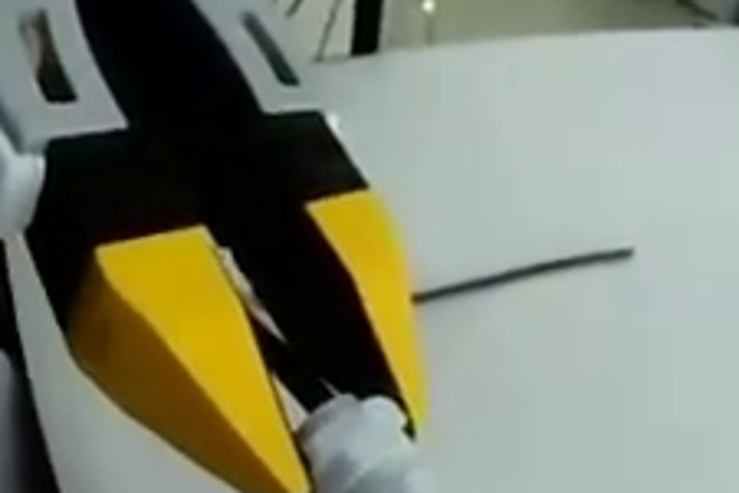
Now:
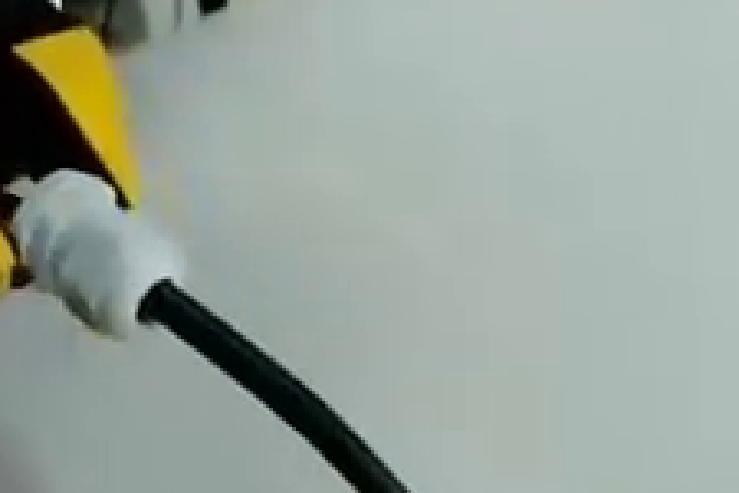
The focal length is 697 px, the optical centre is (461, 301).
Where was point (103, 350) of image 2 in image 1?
hidden
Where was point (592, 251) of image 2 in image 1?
[699, 414]
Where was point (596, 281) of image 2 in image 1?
[697, 445]
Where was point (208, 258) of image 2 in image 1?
hidden
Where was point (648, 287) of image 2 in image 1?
out of view
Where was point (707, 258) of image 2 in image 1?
out of view
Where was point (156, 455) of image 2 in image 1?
out of view
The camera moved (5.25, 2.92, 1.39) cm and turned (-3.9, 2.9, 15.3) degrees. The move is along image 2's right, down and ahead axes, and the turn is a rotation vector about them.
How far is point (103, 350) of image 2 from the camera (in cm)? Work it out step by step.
Match in image 1: hidden, so can't triangulate
Estimated depth ~ 30.6 cm
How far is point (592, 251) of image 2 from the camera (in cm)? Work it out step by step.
Match in image 1: (699, 414)
Lens distortion: too large to triangulate
Estimated depth ~ 36.3 cm
